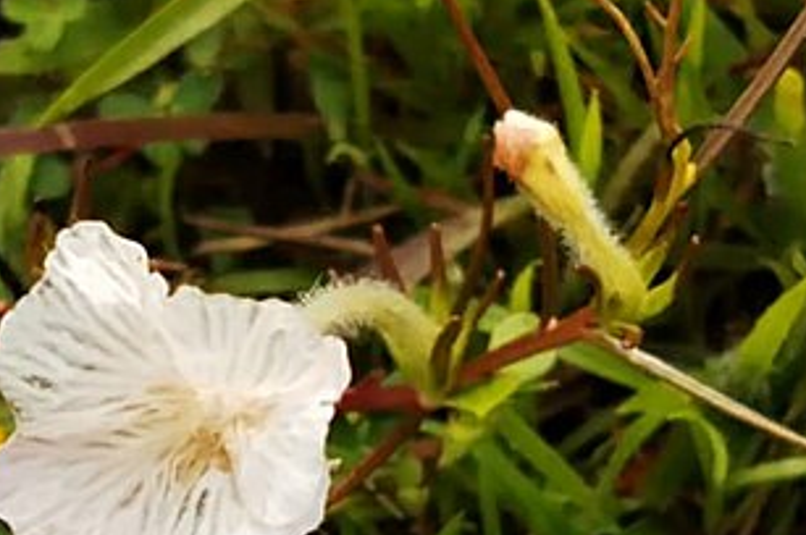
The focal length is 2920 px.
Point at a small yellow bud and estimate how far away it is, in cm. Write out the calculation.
Pixel: (568, 208)
Edges: (505, 111), (636, 310)
Size in pixels = √((636 − 505)² + (310 − 111)²) = 238 px
Real size ≈ 1.8 cm
Depth = focal length × real size / size in pixels = 2920 × 1.8 / 238 = 22.1 cm
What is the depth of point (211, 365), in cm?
22.5
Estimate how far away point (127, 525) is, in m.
0.234
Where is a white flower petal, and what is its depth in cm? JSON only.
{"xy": [161, 426], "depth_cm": 23.1}
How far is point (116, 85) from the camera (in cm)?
26.8
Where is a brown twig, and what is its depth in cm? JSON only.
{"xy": [82, 135], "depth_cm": 27.1}
